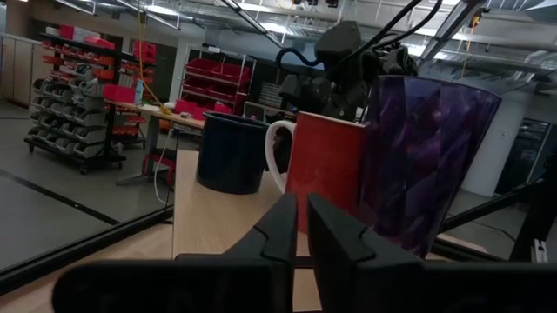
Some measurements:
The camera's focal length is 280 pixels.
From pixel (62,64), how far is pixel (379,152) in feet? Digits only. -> 14.6
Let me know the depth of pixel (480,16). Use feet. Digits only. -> 12.2
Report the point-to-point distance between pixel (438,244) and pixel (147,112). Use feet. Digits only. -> 9.5
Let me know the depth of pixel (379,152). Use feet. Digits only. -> 0.7
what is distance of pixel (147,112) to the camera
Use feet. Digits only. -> 9.5
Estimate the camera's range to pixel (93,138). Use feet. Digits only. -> 11.0
